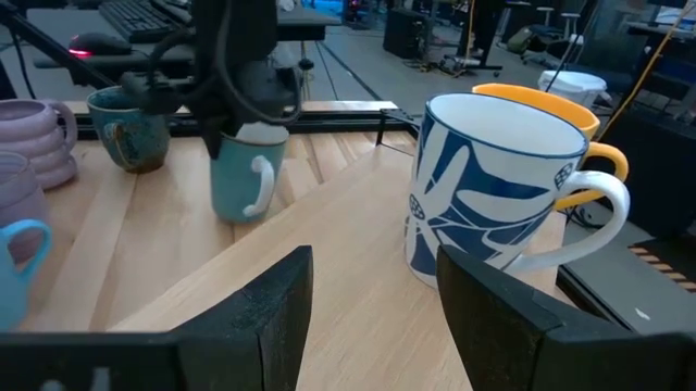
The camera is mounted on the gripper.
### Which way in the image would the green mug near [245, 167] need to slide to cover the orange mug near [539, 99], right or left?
right

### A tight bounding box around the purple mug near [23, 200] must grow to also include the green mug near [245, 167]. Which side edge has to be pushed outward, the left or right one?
right

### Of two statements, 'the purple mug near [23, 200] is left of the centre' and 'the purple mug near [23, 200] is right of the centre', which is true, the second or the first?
the first

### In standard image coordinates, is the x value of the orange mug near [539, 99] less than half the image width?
no

